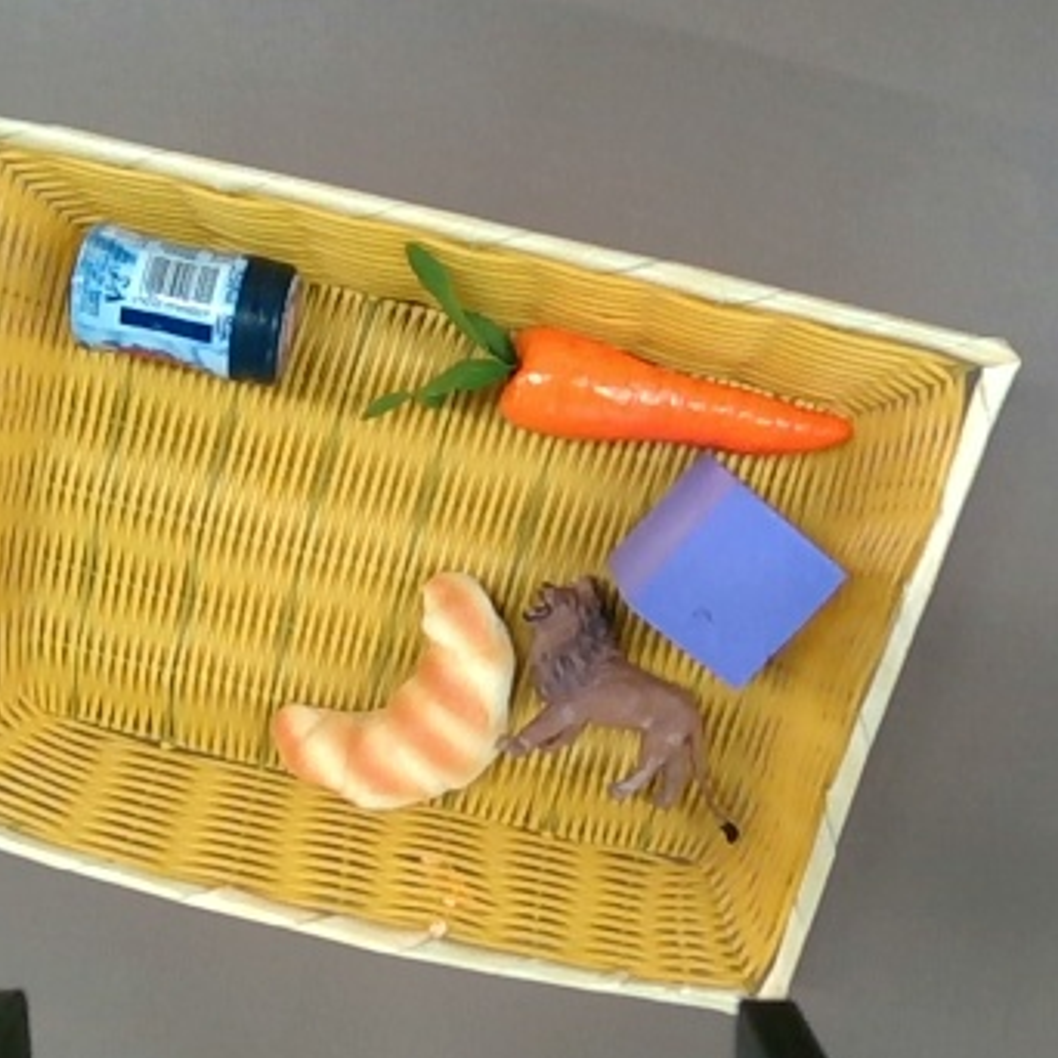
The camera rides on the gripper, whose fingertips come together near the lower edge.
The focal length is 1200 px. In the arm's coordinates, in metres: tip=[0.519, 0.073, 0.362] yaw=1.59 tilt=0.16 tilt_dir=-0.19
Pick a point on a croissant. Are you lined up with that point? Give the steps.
Croissant: pixel (409, 753)
Spot straight below the gripper: (467, 505)
Gap right in the image ~ -0.024 m
Gap up in the image ~ -0.099 m
Image right, in the arm's axes = (cos(yaw), sin(yaw)) = (cos(1.59), sin(1.59)) = (-0.019, 1.000)
Image up, in the arm's axes = (-sin(yaw), cos(yaw)) = (-1.000, -0.019)
Move = gap right * image right + gap up * image up = -0.024 * (-0.019, 1.000) + (-0.099) * (-1.000, -0.019) = (0.099, -0.022) m
New position = tip + move = (0.519, 0.073) + (0.099, -0.022) = (0.618, 0.051) m
Distance to move = sqrt(0.099**2 + (-0.022)**2) = 0.101 m
Lined up (within 0.02 m)? 0.101 >= 0.02, so no
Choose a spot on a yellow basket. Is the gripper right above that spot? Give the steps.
Yellow basket: pixel (153, 552)
Spot straight below the gripper: (467, 505)
Gap right in the image ~ -0.136 m
Gap up in the image ~ -0.020 m
Image right, in the arm's axes = (cos(yaw), sin(yaw)) = (cos(1.59), sin(1.59)) = (-0.019, 1.000)
Image up, in the arm's axes = (-sin(yaw), cos(yaw)) = (-1.000, -0.019)
Move = gap right * image right + gap up * image up = -0.136 * (-0.019, 1.000) + (-0.020) * (-1.000, -0.019) = (0.023, -0.136) m
New position = tip + move = (0.519, 0.073) + (0.023, -0.136) = (0.542, -0.063) m
Distance to move = sqrt(0.023**2 + (-0.136)**2) = 0.138 m
Lined up (within 0.02 m)? 0.138 >= 0.02, so no
